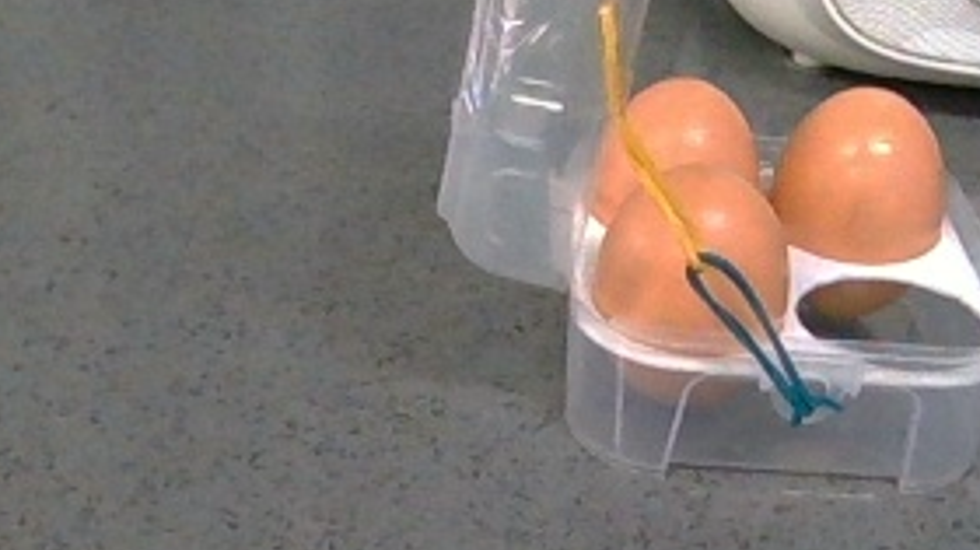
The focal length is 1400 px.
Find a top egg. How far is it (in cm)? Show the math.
Location: (859, 194)
Opposite edges: (857, 89), (857, 260)
Span in the image = 260 - 89 = 171 px
Actual span ≈ 4.4 cm
Distance = focal length × actual span / span in the image = 1400 × 4.4 / 171 = 36.0 cm
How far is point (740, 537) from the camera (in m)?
0.299
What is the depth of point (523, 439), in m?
0.324
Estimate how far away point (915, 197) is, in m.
0.334
